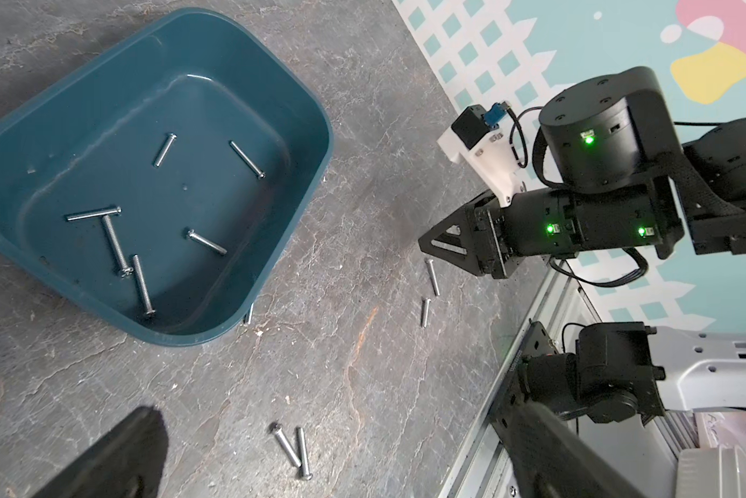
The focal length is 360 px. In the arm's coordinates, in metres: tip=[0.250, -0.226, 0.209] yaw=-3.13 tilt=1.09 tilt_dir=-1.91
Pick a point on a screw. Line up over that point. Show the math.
Screw: pixel (275, 428)
Spot straight below the gripper: (167, 437)
Offset right in the picture ≈ 0.077 m
Offset up in the picture ≈ 0.006 m
Picture right, in the arm's axes = (cos(yaw), sin(yaw)) = (cos(-3.13), sin(-3.13)) = (-1.000, -0.012)
Picture up, in the arm's axes = (-sin(yaw), cos(yaw)) = (0.012, -1.000)
Move = offset right × picture right + offset up × picture up = 0.077 × (-1.000, -0.012) + 0.006 × (0.012, -1.000) = (-0.077, -0.007) m
New position = tip + move = (0.250, -0.226) + (-0.077, -0.007) = (0.173, -0.233) m
Length of the move = √((-0.077)² + (-0.007)²) = 0.077 m
Lined up before the move (within 0.02 m)? 0.077 ≥ 0.02, so no
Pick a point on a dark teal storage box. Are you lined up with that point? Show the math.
Dark teal storage box: pixel (193, 80)
Spot straight below the gripper: (167, 437)
Offset right in the picture ≈ -0.040 m, ignoring height (the point only appears right of the landing spot because of the viewpoint)
Offset up in the picture ≈ 0.274 m
Picture right, in the arm's axes = (cos(yaw), sin(yaw)) = (cos(-3.13), sin(-3.13)) = (-1.000, -0.012)
Picture up, in the arm's axes = (-sin(yaw), cos(yaw)) = (0.012, -1.000)
Move = offset right × picture right + offset up × picture up = -0.040 × (-1.000, -0.012) + 0.274 × (0.012, -1.000) = (0.043, -0.274) m
New position = tip + move = (0.250, -0.226) + (0.043, -0.274) = (0.293, -0.500) m
Length of the move = √(0.043² + (-0.274)²) = 0.277 m
Lined up (within 0.02 m)? 0.277 ≥ 0.02, so no
